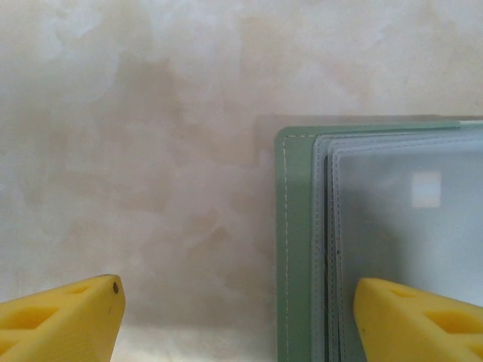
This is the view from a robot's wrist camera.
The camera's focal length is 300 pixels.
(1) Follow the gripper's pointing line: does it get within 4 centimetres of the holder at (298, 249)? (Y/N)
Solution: Y
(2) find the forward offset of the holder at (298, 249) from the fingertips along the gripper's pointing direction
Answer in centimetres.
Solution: For the fingertips to be even with the holder at (298, 249), the arm must advance 1.4 centimetres.
